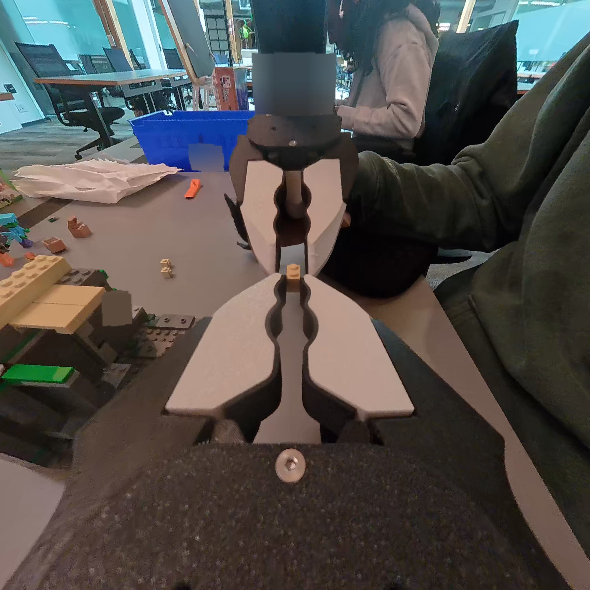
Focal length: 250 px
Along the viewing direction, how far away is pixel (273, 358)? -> Approx. 7.8 cm
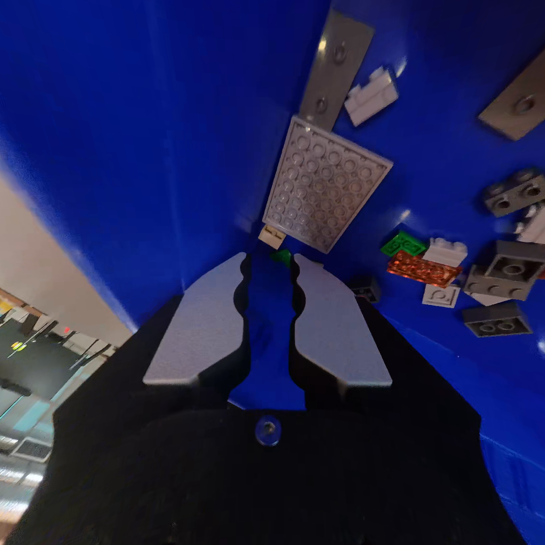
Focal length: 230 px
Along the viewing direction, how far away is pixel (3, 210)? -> Approx. 31.0 cm
